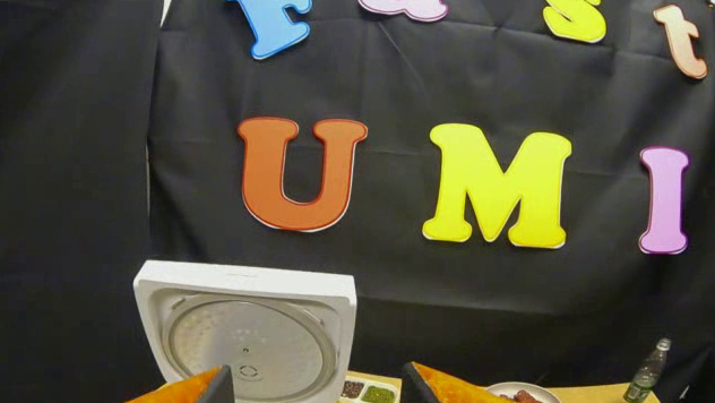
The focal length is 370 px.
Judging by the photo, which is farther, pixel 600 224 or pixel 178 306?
pixel 600 224

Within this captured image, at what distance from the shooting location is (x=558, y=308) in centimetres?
73.3

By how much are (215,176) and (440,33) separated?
2.182 ft

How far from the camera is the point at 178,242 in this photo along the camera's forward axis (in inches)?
33.92

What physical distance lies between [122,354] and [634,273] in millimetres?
1323

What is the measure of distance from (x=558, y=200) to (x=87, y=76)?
3.701 feet

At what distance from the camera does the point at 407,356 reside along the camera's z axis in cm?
78.0

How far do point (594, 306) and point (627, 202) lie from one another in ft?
0.96

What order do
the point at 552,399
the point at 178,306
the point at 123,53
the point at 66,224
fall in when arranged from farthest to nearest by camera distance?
1. the point at 123,53
2. the point at 66,224
3. the point at 552,399
4. the point at 178,306

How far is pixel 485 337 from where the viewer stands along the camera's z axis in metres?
0.76

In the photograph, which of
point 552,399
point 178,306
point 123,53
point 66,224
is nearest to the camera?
point 178,306

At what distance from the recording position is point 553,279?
0.74 metres

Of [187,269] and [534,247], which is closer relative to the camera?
[187,269]

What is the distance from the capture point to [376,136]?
0.79 m

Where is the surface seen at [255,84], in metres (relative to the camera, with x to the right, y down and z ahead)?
(-0.245, -0.328, 0.816)

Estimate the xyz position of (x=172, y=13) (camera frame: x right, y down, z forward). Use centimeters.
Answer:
(-50.4, -61.3, 78.8)

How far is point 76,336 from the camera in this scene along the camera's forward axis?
0.61 meters

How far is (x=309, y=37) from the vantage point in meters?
0.79

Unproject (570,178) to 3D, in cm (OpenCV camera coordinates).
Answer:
(49.4, -6.5, 73.0)

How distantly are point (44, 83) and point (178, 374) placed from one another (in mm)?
714

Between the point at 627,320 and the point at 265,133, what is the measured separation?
41.42 inches

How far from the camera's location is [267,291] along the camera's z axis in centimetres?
30.8
